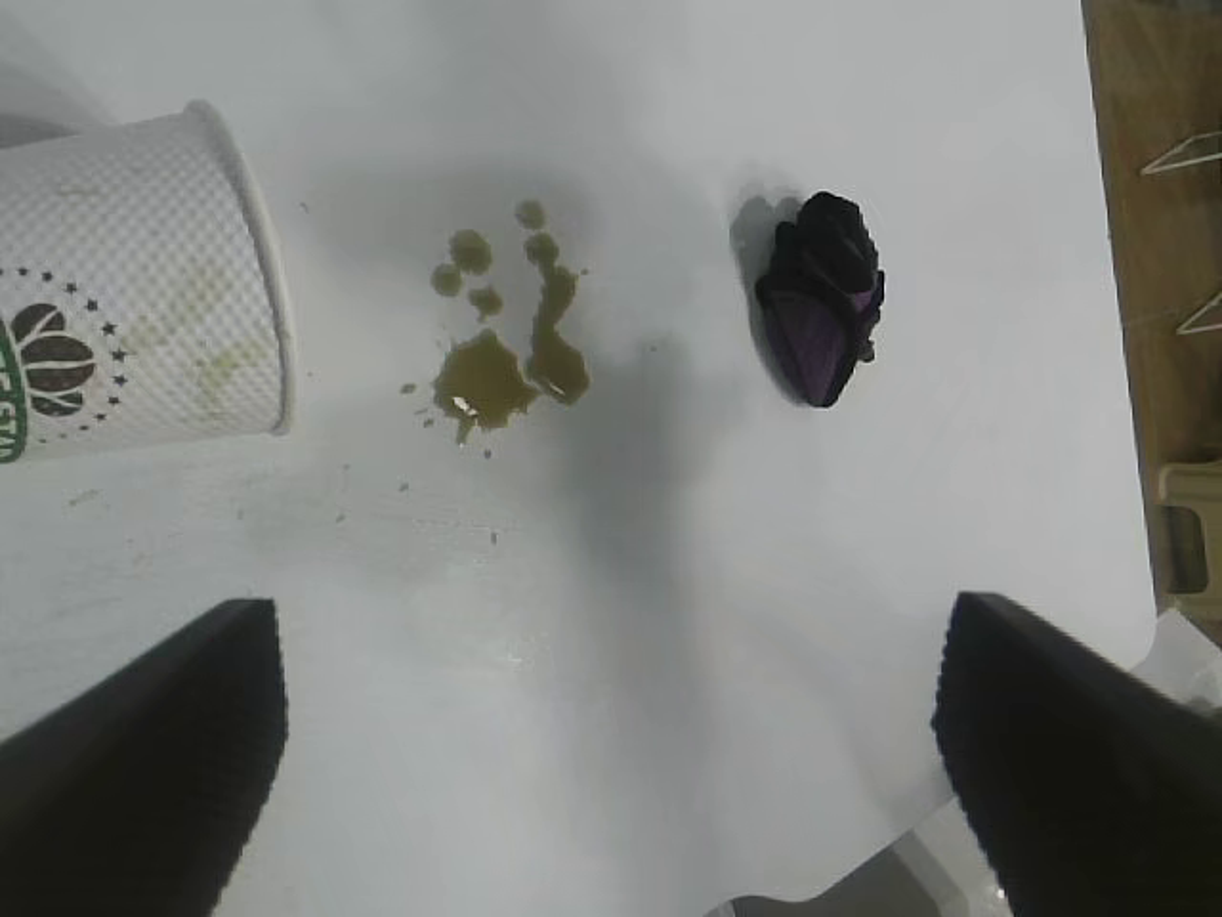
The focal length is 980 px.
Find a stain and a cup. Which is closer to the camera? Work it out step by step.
Stain: pixel (482, 390), depth ≈ 35.2 cm
Cup: pixel (146, 333), depth ≈ 21.4 cm
Comparison: 21.4 < 35.2
Answer: cup
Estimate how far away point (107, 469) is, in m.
0.29
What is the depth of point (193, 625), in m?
0.11
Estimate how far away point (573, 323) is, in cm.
37.1
